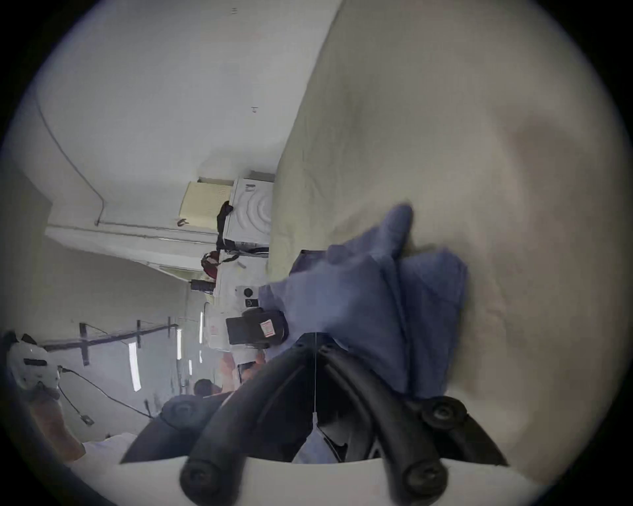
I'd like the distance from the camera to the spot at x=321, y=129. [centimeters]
around 29 cm
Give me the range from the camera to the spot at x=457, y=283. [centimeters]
around 7 cm
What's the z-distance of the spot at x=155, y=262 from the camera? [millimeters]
around 2107 mm
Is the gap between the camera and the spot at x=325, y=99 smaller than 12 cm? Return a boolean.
false
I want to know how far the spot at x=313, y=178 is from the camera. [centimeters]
around 31 cm
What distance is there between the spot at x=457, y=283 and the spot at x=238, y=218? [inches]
around 54 in
